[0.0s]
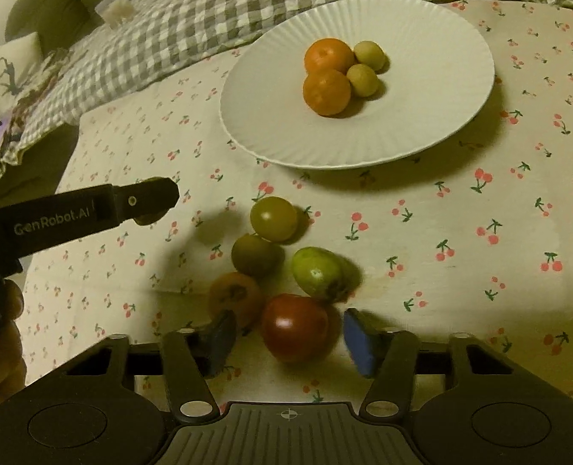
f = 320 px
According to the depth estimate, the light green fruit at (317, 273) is 16.9 cm from the camera.
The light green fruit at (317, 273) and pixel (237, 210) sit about 9.6 cm from each other.
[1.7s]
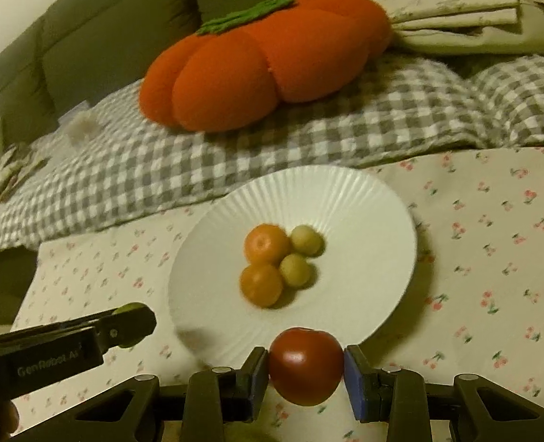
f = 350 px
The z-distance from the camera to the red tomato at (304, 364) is 12.5 cm.
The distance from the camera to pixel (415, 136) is 35.4 cm.
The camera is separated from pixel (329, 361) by 12.7 cm.
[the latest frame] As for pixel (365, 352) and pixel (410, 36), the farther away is pixel (410, 36).
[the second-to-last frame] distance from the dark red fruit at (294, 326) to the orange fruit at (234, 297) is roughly 4.3 cm
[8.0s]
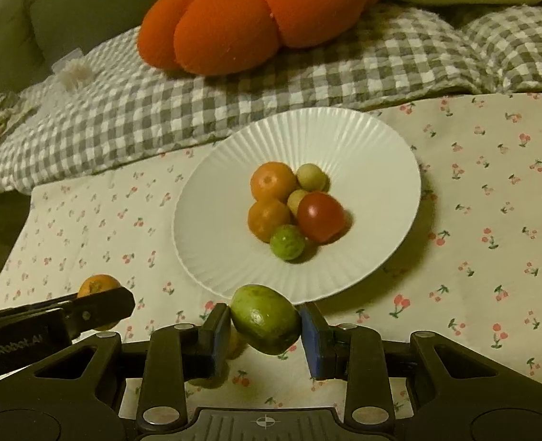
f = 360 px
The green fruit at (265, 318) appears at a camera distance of 13.0 cm.
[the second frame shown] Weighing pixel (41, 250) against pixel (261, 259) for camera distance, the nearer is pixel (261, 259).
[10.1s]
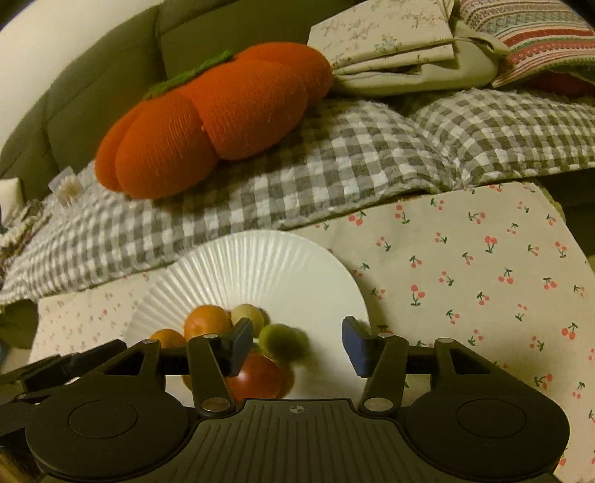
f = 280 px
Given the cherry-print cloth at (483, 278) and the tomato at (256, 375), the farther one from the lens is the cherry-print cloth.
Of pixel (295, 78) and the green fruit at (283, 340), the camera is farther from pixel (295, 78).
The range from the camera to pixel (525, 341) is 15.0 cm.
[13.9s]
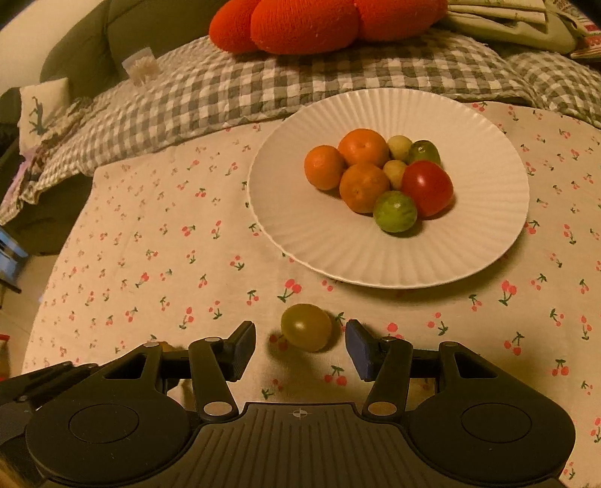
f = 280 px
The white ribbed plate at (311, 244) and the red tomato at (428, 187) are 8.7 cm apart.
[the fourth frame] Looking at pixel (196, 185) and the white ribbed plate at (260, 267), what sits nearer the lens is the white ribbed plate at (260, 267).
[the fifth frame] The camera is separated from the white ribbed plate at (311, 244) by 17.5 cm.
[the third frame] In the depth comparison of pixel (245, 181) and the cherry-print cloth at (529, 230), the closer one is the cherry-print cloth at (529, 230).
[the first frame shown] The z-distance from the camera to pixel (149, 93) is 39.5 cm.
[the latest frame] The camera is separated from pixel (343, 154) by 21.0 cm.
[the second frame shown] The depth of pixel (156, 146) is 47.7 cm.
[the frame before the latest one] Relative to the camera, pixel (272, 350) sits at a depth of 18.9 cm.
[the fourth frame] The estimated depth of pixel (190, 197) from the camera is 31.3 cm.
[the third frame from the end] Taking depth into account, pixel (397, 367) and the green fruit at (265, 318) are 5.8 cm apart.
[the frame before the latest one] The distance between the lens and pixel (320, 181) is 28.0 cm.
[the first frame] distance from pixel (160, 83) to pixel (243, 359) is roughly 38.8 cm
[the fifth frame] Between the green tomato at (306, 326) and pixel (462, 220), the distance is 12.7 cm.
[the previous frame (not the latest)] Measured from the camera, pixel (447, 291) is 20.2 cm away.
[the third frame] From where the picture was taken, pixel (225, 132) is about 41.8 cm away.
